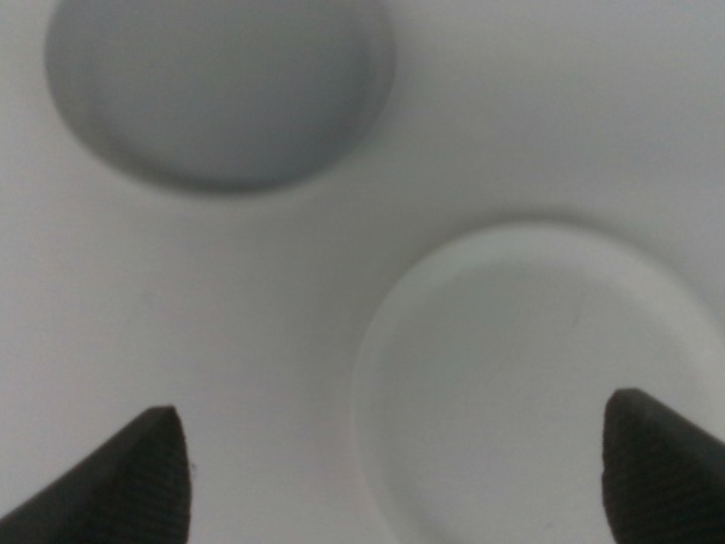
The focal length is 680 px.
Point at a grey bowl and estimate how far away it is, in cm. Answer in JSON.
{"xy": [218, 83], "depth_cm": 38.9}
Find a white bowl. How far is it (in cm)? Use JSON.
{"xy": [546, 377], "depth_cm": 34.6}
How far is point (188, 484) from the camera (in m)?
0.118
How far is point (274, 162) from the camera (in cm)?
37.5
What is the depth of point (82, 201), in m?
0.359
